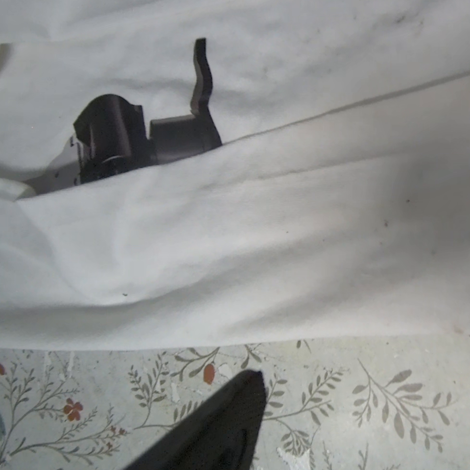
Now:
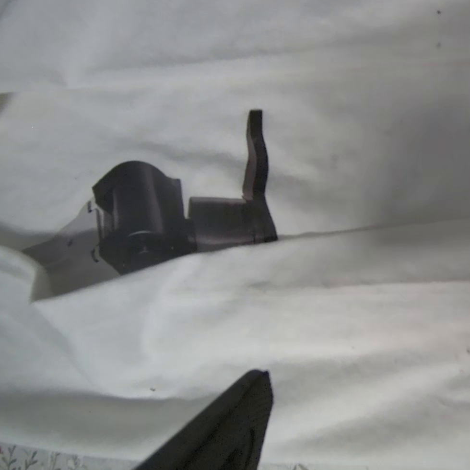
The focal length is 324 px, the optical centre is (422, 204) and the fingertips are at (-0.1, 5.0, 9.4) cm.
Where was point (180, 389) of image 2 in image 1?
[148, 292]
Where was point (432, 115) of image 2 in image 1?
[342, 19]
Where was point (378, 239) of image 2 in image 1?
[301, 132]
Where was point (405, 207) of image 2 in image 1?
[325, 102]
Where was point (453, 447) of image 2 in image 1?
[374, 308]
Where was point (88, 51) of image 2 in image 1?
[66, 7]
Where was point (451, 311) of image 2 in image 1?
[367, 188]
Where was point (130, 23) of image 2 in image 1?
out of view
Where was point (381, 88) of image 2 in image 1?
[298, 3]
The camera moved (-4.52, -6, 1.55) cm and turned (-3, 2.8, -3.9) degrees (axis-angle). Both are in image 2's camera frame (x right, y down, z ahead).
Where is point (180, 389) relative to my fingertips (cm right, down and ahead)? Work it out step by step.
Match in image 1: (148, 292)
Lens distortion: small
Without the rotation = (148, 292) rotated by (3, -2.8, 3.9) degrees = (118, 258)
Parallax in y = 258 - 389 = -131 px
Pixels from centre = 258 - 204 = 54 px
Depth = (focal length * move down - pixels from centre * move ahead) / parallax = (324 * (-6) - 54 * 1.55) / (-131) = (-1944 - 83.7) / (-131) = -2027.7 / (-131) = 15.5 cm
Right of the camera: about -11.6 cm
Down from the camera: about 8.4 cm
Offset = (right, down, depth) - fingertips = (-11.6, 8.4, 15.5) - (-0.1, 5.0, 9.4) = (-11.5, 3.4, 6.1) cm
Between the fingers? no
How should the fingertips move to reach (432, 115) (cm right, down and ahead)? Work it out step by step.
Match in image 1: (342, 19)
Lens distortion: small
Without the rotation = (342, 19) rotated by (3, -2.8, 3.9) degrees = (336, -13)
Parallax in y = -13 - 115 = -128 px
Pixels from centre = -13 - 204 = -217 px
Depth = (focal length * move down - pixels from centre * move ahead) / parallax = (324 * (-6) - (-217) * 1.55) / (-128) = (-1944 - (-336.35)) / (-128) = -1607.65 / (-128) = 12.6 cm
Right of the camera: about 0.4 cm
Down from the camera: about -3.2 cm
Offset = (right, down, depth) - fingertips = (0.4, -3.2, 12.6) - (-0.1, 5.0, 9.4) = (0.5, -8.2, 3.2) cm
Between the fingers? no
